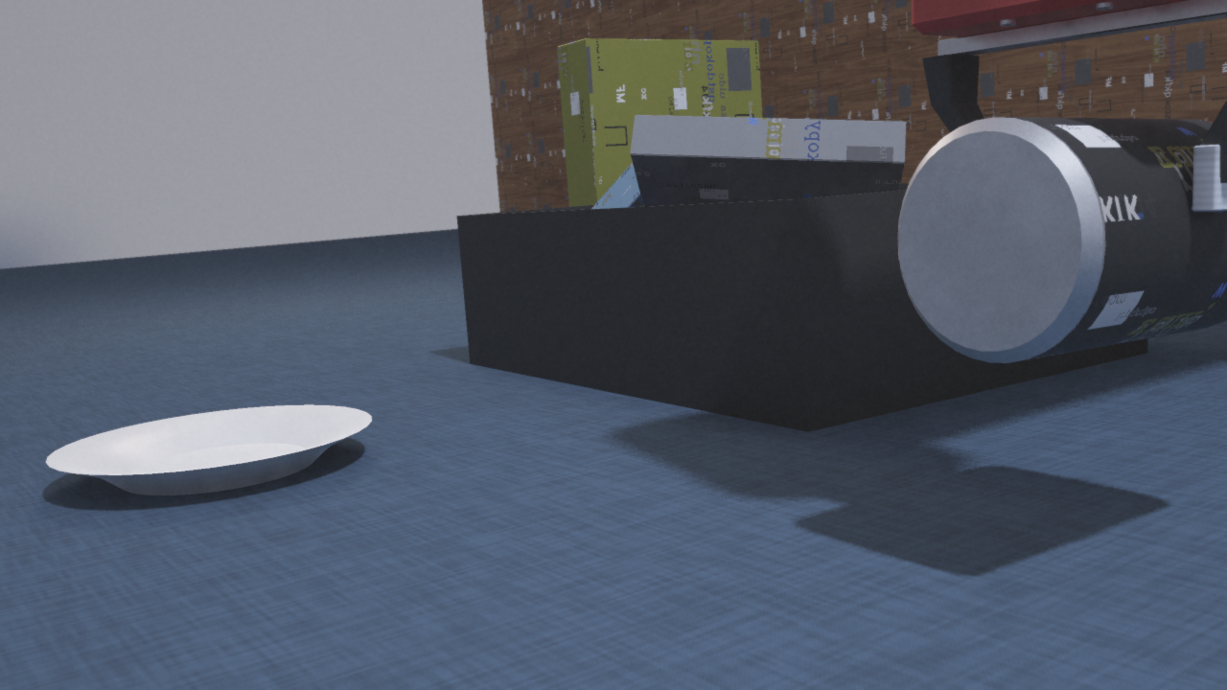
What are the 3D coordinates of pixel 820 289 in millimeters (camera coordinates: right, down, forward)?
(107, -28, 587)

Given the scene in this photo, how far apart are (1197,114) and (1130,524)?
2.839 m

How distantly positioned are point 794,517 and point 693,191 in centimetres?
39.3

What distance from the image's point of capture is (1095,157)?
32.3 cm

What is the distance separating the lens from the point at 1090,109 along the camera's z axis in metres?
3.087

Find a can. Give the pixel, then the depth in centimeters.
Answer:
(1061,236), 32.0 centimeters

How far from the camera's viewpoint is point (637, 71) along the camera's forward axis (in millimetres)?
1074

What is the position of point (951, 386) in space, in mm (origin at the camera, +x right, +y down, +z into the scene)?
(192, 24, 648)

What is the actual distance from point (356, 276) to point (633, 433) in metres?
1.711

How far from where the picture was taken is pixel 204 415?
26.24 inches

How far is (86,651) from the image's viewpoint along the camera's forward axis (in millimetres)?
357

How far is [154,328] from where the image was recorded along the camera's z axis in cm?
144.4

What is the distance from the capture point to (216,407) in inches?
31.53

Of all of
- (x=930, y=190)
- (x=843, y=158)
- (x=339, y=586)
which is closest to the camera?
(x=930, y=190)

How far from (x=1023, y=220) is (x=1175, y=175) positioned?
0.052m

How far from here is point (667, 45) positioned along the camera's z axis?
3.576ft

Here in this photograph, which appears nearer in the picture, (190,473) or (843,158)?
(190,473)

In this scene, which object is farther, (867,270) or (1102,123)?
(867,270)
